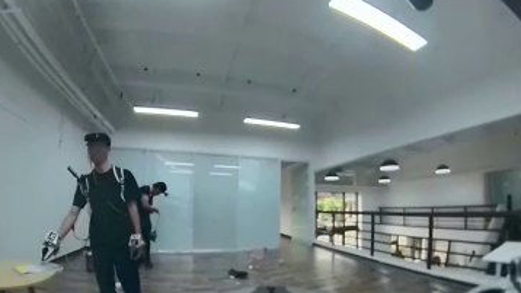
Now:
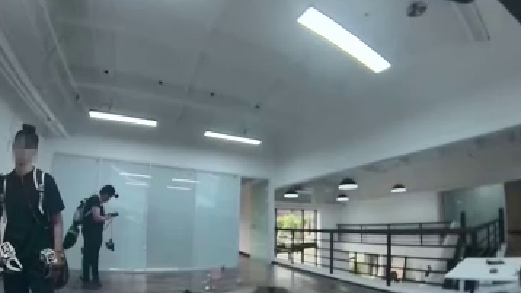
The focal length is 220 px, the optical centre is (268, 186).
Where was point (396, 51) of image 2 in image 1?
[431, 28]
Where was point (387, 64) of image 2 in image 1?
[424, 42]
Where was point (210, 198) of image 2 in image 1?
[251, 183]
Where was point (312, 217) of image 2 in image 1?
[353, 200]
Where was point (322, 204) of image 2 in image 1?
[363, 187]
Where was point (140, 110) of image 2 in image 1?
[181, 102]
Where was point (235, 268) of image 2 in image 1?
[276, 250]
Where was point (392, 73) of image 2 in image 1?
[429, 50]
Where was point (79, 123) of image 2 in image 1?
[124, 118]
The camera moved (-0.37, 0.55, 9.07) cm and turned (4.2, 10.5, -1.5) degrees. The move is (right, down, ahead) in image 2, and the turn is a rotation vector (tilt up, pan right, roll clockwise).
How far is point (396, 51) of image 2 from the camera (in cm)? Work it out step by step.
Same point in image 1: (431, 28)
Lens distortion: too large to triangulate
Depth ≈ 264.1 cm
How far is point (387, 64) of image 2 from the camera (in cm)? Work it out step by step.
Same point in image 1: (424, 42)
Lens distortion: too large to triangulate
Depth ≈ 195.6 cm
